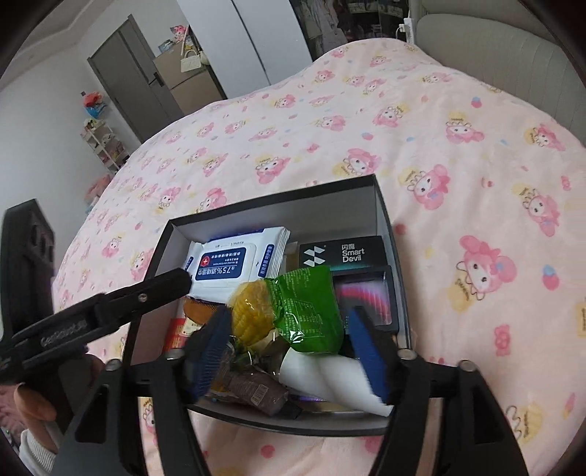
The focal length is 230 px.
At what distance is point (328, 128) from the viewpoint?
1.598ft

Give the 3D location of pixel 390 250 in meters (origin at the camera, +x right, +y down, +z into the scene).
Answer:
(0.094, 0.000, 0.196)

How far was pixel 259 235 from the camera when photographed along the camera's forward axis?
290 mm

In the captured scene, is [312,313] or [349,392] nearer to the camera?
[349,392]

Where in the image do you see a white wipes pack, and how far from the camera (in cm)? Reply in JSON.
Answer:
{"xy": [233, 261], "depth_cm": 27.6}

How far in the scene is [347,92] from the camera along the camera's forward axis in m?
0.592

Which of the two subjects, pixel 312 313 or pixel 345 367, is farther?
pixel 312 313

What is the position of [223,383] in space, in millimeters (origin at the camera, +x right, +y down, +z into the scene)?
(-66, 134, 193)

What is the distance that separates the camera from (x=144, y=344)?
232 millimetres

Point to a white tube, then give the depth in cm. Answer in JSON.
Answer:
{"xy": [329, 380], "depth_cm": 15.6}

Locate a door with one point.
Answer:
[128, 72]

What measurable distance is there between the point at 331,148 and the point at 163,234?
14.19 inches

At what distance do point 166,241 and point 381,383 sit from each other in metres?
0.328

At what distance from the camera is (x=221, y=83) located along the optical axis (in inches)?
57.61

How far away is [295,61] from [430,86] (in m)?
1.492

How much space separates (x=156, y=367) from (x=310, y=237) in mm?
258

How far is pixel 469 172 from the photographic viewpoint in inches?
9.70

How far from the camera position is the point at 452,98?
0.307 meters

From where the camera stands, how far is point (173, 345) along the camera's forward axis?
256mm
